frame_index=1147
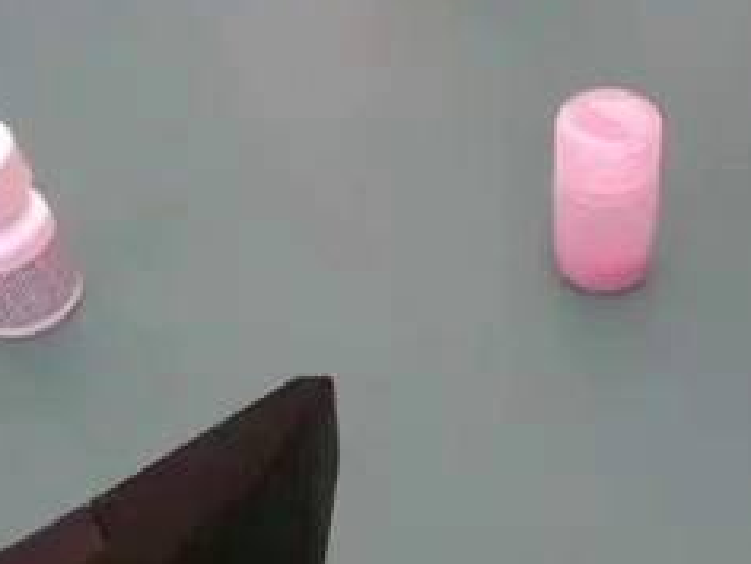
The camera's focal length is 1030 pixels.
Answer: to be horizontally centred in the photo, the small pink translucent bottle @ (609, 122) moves left.
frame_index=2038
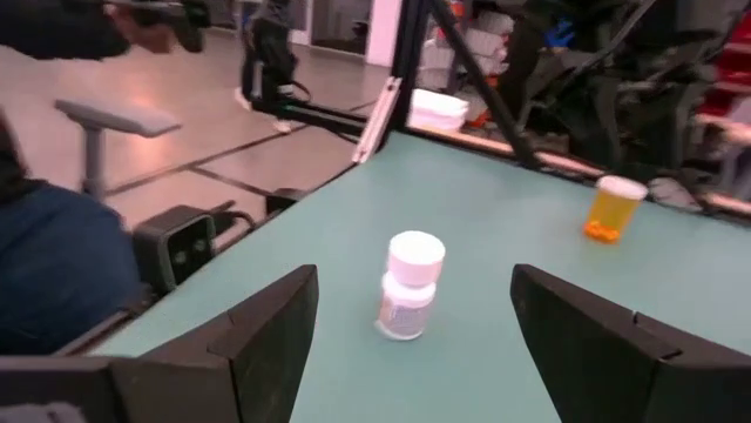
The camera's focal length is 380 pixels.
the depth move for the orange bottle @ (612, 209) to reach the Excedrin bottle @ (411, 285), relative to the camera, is closer
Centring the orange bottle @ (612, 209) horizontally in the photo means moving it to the left.
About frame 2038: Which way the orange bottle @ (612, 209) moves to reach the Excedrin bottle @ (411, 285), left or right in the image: left.
